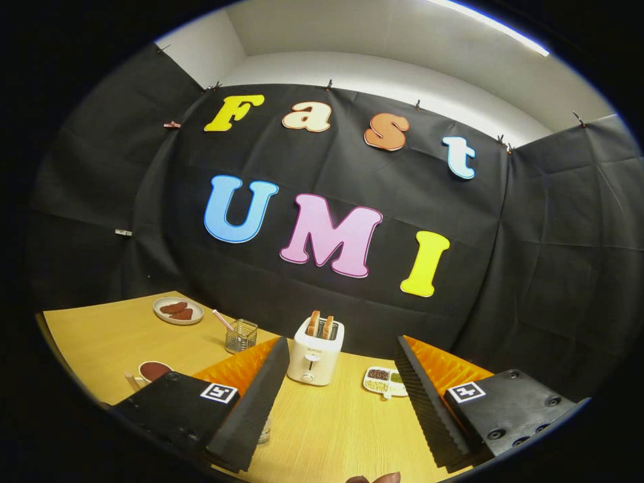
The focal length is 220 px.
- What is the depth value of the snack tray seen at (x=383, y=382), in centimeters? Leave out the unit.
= 48.8
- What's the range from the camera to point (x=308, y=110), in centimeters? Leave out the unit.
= 87.2
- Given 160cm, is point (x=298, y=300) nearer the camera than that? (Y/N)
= Y
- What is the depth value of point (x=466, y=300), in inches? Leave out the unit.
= 29.7
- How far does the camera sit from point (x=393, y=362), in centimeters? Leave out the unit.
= 63.4
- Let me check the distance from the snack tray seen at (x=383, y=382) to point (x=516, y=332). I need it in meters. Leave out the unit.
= 0.622
